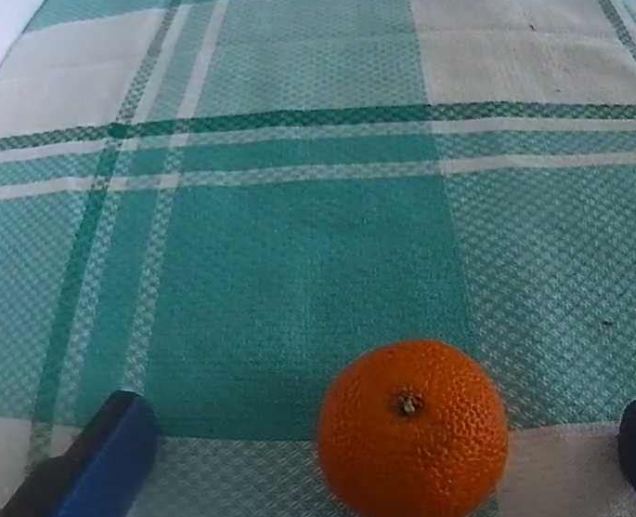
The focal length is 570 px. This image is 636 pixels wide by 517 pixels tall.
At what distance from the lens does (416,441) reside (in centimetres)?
8.8

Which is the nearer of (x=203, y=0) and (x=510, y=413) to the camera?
(x=510, y=413)

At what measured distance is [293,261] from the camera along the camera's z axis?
0.140 meters

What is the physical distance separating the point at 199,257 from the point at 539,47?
13.6 centimetres

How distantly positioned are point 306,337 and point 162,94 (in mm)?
106

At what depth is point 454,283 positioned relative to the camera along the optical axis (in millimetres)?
131

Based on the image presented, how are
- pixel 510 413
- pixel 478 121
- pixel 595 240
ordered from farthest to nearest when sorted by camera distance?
pixel 478 121, pixel 595 240, pixel 510 413

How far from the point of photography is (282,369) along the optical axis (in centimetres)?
12.4

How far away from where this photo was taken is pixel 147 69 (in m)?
0.197

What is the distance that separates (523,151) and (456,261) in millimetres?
45

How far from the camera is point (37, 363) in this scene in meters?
0.131

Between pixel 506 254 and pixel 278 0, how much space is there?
14.4 centimetres

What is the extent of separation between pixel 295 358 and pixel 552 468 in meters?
0.060

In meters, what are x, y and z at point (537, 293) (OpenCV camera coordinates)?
(0.051, 0.008, 0.127)

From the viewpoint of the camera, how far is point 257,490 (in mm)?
109

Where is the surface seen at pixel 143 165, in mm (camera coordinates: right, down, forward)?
(-53, -27, 166)

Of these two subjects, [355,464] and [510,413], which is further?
[510,413]

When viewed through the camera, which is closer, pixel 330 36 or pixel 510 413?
pixel 510 413

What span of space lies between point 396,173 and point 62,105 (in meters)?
0.126

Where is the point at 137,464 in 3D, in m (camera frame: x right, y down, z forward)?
(-0.036, 0.040, 0.105)

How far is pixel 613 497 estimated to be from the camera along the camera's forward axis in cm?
9.8

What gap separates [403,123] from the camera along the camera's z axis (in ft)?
0.539

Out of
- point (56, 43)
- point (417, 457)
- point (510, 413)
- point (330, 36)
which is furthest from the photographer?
point (56, 43)
